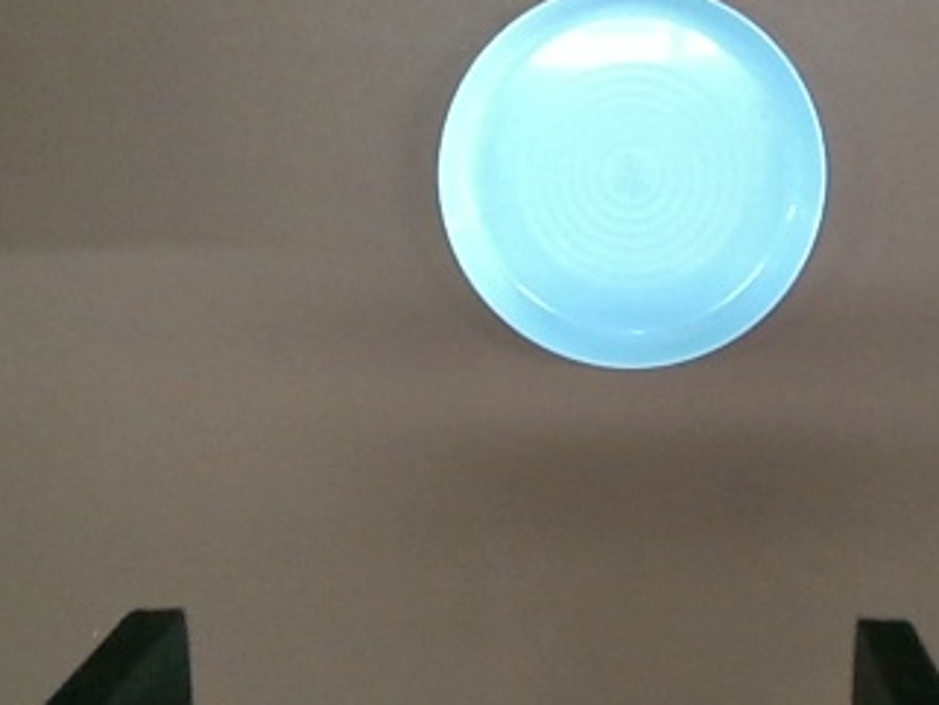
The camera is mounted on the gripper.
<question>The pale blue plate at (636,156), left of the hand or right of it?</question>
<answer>Hmm, right.</answer>
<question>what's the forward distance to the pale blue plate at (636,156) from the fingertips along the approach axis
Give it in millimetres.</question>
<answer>About 398 mm along the axis.</answer>
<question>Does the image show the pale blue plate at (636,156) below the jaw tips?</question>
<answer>No.</answer>
